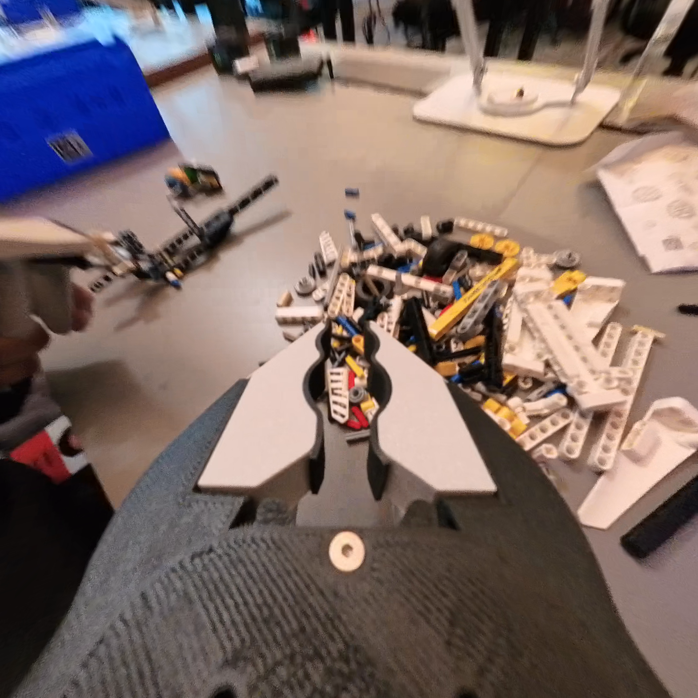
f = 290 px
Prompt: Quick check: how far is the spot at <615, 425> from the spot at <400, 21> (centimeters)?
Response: about 240.9 cm

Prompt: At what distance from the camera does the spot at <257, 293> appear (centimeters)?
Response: about 26.1 cm

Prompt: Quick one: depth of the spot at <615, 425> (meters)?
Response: about 0.162 m

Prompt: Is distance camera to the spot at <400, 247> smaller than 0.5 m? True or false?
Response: true

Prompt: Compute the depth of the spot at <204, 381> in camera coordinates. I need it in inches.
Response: about 8.5 in

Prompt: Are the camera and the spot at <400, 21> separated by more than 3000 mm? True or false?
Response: false

